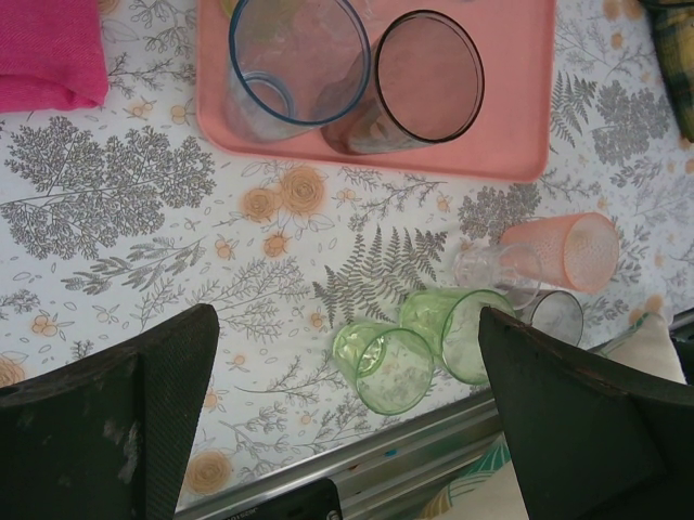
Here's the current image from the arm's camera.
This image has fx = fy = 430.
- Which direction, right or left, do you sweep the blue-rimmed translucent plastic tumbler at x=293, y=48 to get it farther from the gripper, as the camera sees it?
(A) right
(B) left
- B
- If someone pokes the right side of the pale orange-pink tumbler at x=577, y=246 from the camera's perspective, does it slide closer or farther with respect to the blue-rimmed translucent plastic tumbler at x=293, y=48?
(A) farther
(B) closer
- B
